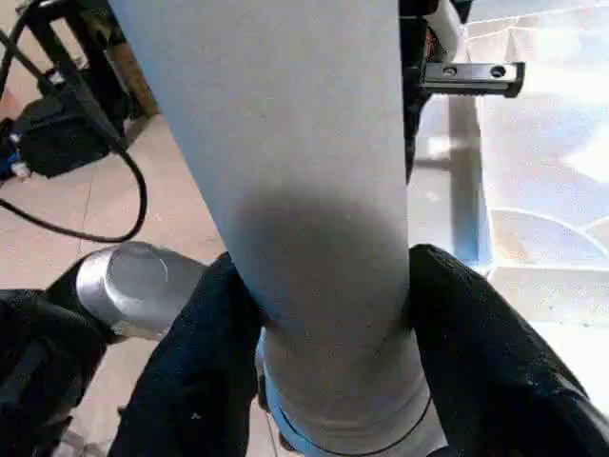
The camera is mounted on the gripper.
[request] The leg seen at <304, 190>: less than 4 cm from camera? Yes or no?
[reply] No.
